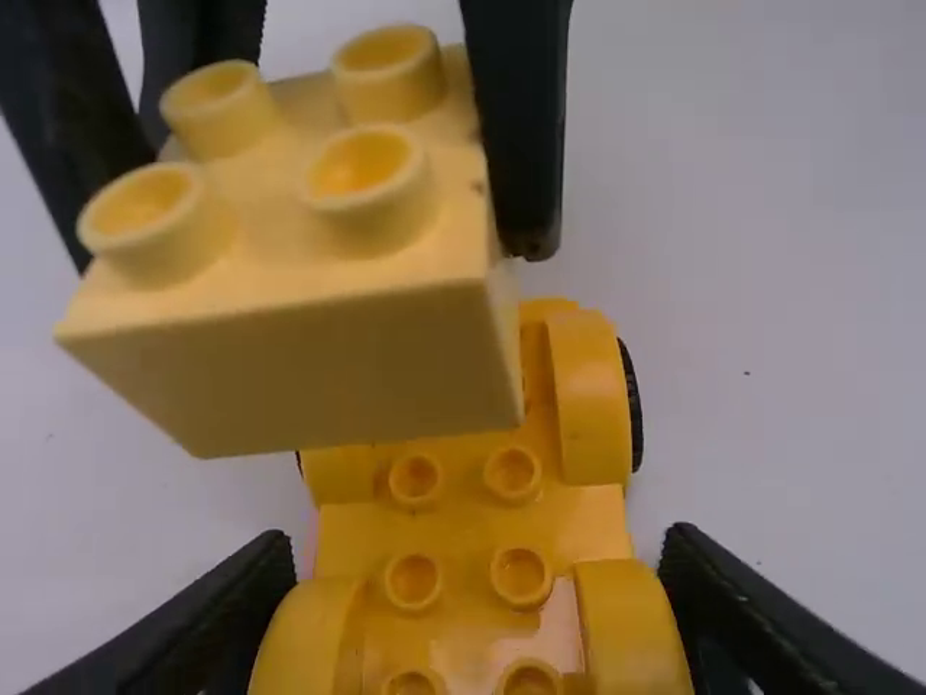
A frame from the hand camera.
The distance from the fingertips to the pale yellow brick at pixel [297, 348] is 2.5 inches.
